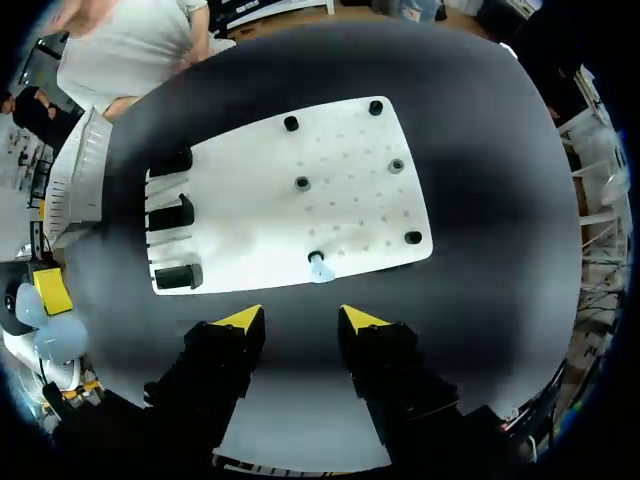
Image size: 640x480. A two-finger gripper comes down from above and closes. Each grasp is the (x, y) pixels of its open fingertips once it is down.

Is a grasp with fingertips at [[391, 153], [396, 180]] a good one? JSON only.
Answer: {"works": true}

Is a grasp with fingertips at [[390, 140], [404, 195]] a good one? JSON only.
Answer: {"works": true}

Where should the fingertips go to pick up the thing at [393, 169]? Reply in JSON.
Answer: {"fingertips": [[392, 150], [402, 183]]}

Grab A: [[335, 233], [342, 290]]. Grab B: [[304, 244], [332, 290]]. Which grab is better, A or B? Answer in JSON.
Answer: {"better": "B", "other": "slips"}

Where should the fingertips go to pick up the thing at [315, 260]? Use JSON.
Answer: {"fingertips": [[298, 271], [344, 259]]}

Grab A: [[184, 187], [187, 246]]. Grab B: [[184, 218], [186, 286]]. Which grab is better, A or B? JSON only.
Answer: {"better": "A", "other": "finger_hits_object"}

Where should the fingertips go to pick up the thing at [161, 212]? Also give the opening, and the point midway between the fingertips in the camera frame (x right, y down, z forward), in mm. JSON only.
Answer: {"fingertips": [[176, 198], [184, 238]], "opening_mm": 44, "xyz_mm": [-131, -16, 187]}

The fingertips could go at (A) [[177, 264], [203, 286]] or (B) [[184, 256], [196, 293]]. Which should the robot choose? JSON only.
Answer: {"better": "B", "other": "too_narrow"}

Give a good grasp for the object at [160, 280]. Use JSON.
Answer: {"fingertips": [[182, 254], [190, 296]]}

